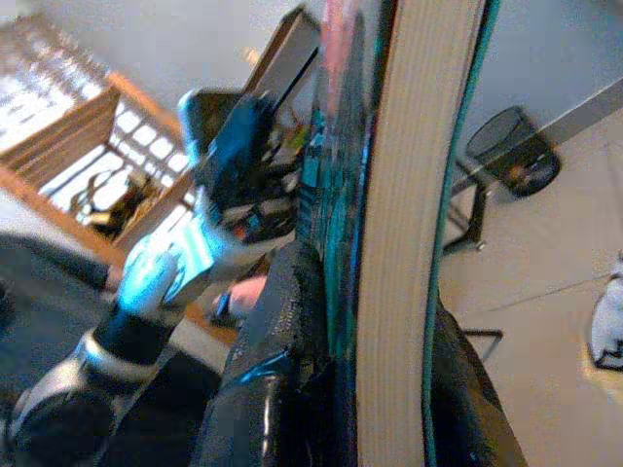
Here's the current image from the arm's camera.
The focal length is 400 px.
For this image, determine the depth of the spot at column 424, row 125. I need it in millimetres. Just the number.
56
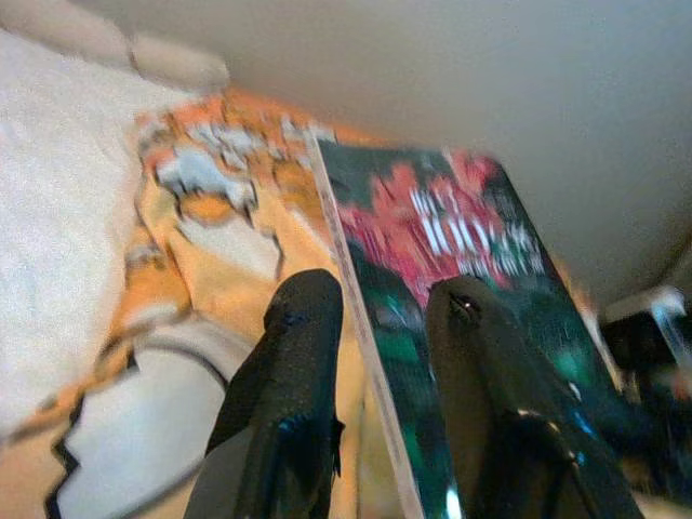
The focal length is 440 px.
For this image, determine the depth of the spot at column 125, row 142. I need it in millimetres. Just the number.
722
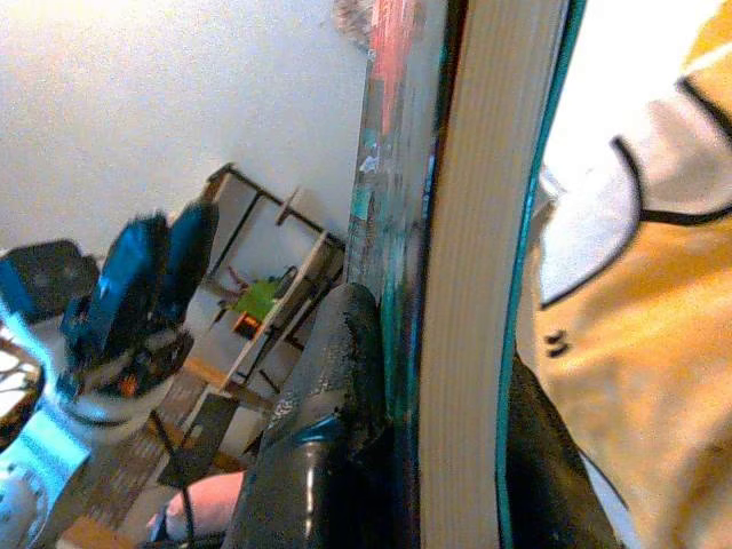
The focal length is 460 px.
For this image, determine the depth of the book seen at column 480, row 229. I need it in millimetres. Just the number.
57
